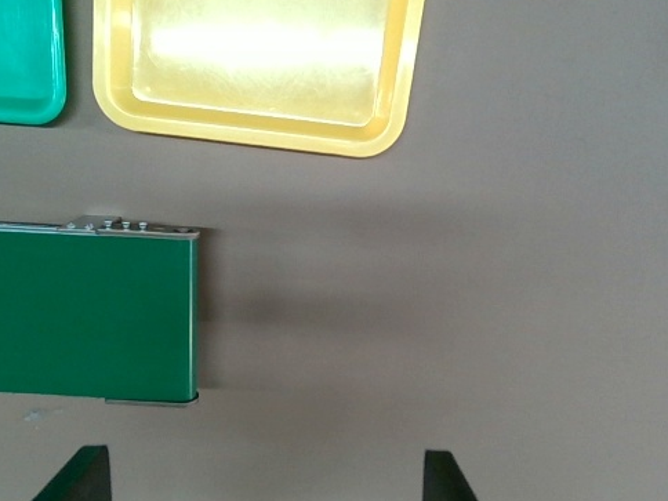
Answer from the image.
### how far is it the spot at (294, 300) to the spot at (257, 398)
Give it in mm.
116 mm.

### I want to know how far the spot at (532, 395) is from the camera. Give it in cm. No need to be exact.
57 cm.

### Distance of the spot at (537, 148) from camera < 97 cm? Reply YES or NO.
YES.

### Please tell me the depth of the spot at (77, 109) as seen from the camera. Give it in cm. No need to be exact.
47 cm.

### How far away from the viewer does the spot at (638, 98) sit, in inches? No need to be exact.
20 in.

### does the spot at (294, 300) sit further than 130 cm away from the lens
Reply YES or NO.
NO.

